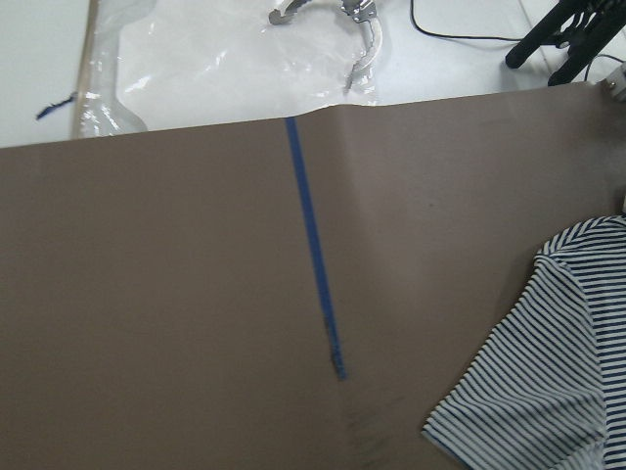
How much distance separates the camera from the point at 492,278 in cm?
42.9

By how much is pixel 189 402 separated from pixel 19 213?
0.22 metres

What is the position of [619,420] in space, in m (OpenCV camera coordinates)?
(0.269, 0.161, 0.397)

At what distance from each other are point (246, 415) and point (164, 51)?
45.0 cm

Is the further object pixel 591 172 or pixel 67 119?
pixel 67 119

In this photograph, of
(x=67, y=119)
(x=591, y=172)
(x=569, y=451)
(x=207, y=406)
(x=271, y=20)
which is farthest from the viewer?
(x=271, y=20)

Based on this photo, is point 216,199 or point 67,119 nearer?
point 216,199

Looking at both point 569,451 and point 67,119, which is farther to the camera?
point 67,119

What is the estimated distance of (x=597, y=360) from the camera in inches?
16.32

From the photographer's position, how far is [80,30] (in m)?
0.57

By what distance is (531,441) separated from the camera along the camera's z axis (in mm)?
385

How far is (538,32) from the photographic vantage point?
23.11 inches

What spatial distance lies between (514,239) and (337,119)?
21.1 cm

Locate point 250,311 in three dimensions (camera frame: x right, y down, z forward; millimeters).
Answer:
(-54, 64, 391)

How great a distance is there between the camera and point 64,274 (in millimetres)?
382

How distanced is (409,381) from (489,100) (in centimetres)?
31.1

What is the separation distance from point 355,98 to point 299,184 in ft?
0.71

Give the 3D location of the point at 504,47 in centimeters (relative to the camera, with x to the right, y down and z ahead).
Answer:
(27.7, -27.6, 65.9)

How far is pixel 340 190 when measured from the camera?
0.44 meters

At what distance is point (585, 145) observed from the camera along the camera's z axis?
49.0cm

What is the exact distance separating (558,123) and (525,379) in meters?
0.28

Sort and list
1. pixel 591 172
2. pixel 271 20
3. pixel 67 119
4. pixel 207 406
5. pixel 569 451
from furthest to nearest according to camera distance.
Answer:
1. pixel 271 20
2. pixel 67 119
3. pixel 591 172
4. pixel 569 451
5. pixel 207 406

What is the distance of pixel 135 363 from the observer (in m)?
0.37
